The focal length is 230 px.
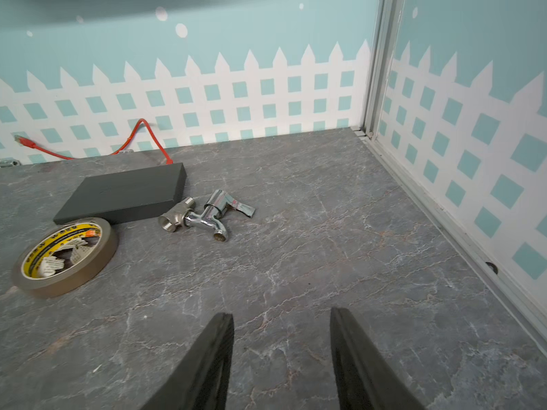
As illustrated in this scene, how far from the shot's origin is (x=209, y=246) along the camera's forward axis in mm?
304

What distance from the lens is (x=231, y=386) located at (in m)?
0.193

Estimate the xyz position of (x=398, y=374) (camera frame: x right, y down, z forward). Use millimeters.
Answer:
(102, 129, 188)

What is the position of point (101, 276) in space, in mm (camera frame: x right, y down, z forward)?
(-206, 79, 285)

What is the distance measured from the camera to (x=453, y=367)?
0.188 m

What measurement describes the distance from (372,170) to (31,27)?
2.142 ft

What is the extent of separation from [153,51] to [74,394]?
0.502 m

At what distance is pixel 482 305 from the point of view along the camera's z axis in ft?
0.726

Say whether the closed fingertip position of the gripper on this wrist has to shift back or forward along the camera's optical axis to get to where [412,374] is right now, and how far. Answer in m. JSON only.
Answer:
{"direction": "forward", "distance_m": 0.091}

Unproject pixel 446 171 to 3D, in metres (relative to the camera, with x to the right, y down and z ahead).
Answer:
(0.278, -0.051, 0.357)

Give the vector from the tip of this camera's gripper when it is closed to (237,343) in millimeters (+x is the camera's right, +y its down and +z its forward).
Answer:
(-37, 71, 120)

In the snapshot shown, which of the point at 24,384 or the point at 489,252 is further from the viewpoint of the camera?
the point at 489,252

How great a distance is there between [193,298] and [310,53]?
19.15 inches

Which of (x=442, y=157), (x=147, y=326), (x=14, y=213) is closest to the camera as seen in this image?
(x=147, y=326)

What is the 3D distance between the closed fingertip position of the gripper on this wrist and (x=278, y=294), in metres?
0.157

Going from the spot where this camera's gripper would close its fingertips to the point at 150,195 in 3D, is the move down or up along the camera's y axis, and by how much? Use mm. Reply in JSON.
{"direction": "up", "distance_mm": 62}

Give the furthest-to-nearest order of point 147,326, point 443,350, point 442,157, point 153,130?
point 153,130, point 442,157, point 147,326, point 443,350

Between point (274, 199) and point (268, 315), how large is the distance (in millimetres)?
175

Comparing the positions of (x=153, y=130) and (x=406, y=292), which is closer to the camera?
(x=406, y=292)

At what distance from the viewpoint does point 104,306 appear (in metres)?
0.255

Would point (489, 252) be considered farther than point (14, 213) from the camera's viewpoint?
No

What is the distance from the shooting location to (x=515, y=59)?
245 mm

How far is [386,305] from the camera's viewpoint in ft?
0.753

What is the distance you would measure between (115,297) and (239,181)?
0.758 feet

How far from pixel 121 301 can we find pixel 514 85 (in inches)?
19.55

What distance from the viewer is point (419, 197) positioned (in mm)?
356

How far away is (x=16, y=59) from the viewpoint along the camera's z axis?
438mm
